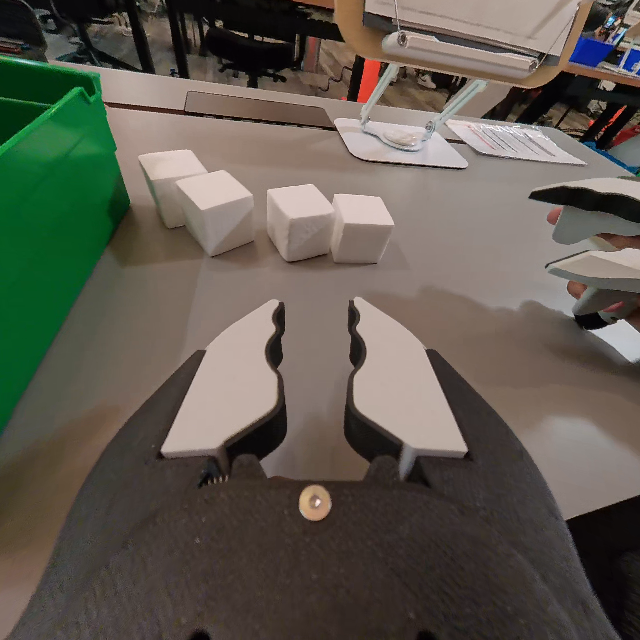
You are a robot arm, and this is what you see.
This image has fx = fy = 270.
### How far is pixel [622, 346] from me, looking through this camera?
0.272 metres

### Straight-line distance, the green bin located at [59, 207] to the grey table located at [450, 221]?
0.398 metres

### Is the printed sheet located at [512, 142] more distant from the camera than 1 metre? Write 1 for yes and 0 for no.
0

### please estimate depth for the green bin located at [59, 207]
0.174 metres

### Relative to pixel [208, 198], how far back does pixel [618, 345] sit?
0.048 metres

